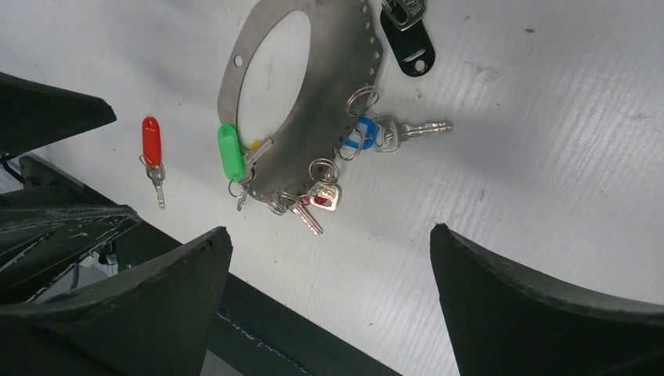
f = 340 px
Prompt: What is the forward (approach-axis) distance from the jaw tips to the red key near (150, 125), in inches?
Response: 6.9 in ahead.

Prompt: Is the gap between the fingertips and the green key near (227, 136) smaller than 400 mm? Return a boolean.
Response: True

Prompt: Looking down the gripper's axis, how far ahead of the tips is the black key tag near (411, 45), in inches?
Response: 4.4 in more.

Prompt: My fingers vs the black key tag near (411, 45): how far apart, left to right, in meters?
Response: 0.048 m right, more or less.

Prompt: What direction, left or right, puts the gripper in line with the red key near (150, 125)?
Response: It's left for the red key near (150, 125).

